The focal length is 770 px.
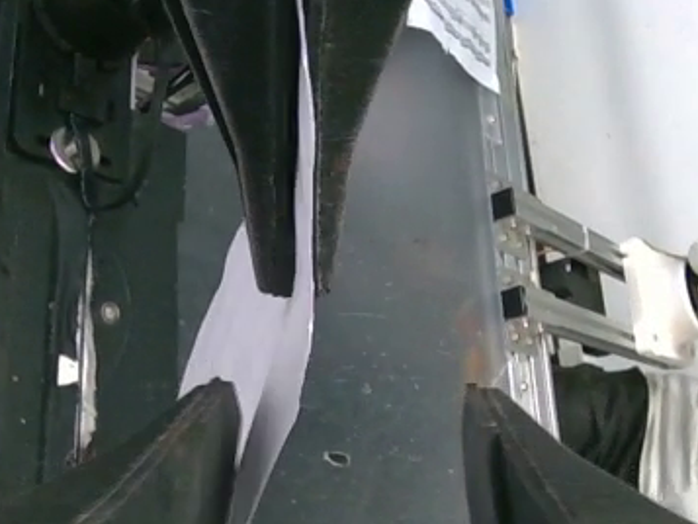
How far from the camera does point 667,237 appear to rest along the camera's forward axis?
2.101 metres

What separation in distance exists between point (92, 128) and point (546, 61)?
88.90 inches

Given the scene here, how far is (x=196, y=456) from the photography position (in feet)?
0.386

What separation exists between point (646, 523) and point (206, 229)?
46.2 cm

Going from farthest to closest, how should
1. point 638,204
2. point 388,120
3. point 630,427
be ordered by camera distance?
point 638,204, point 630,427, point 388,120

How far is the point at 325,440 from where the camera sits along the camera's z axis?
21.51 inches

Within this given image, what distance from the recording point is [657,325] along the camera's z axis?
90.9 cm

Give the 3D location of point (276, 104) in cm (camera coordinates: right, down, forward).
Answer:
(-1.2, -2.7, 13.5)

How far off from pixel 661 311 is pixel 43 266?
28.85 inches

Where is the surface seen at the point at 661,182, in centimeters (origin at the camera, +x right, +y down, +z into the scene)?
(88.8, -22.4, 214.6)

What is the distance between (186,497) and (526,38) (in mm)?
2667

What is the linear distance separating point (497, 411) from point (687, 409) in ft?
3.290

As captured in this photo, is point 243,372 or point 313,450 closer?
point 243,372

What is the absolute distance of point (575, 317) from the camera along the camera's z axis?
82.0cm

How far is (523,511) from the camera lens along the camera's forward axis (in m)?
0.095

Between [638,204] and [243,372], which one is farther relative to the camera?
[638,204]

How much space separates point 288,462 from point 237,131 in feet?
1.339

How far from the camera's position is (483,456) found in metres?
0.129

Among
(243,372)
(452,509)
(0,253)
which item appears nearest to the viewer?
(243,372)

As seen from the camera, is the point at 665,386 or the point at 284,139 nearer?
the point at 284,139

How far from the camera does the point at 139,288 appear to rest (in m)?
0.467

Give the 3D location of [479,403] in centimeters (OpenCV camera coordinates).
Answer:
(2.4, 2.6, 13.6)

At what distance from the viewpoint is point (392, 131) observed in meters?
0.716
